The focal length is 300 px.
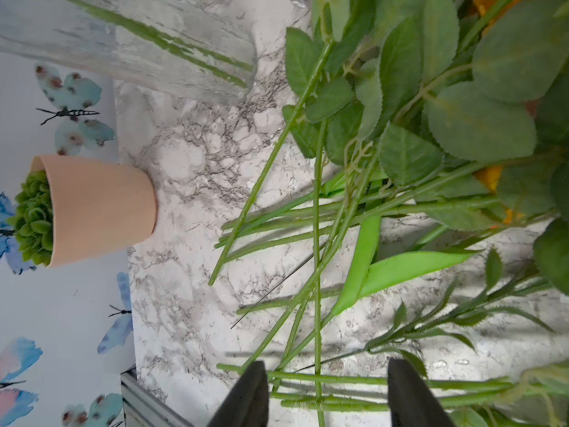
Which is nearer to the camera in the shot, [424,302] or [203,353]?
[424,302]

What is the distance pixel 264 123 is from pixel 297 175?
2.63 inches

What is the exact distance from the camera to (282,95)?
0.927 ft

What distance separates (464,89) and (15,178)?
25.47 inches

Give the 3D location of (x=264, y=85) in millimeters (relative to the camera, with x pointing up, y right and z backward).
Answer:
(117, -17, -299)

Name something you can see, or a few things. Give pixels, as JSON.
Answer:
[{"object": "thin green stem", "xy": [317, 260]}]

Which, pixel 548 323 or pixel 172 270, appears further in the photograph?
pixel 172 270

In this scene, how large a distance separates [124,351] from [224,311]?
0.38 m

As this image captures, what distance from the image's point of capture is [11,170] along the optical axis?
531 millimetres

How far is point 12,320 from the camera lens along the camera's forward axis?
53.6 cm

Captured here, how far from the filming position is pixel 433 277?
0.644ft

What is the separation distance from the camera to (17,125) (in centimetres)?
53.4

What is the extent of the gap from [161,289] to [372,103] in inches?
17.41

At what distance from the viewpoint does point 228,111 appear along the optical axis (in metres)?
0.34

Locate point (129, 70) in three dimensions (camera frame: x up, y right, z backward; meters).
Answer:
(0.106, -0.121, -0.256)

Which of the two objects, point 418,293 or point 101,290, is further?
point 101,290

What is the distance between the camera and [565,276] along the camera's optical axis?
118 mm

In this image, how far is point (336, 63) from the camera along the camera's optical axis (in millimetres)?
180
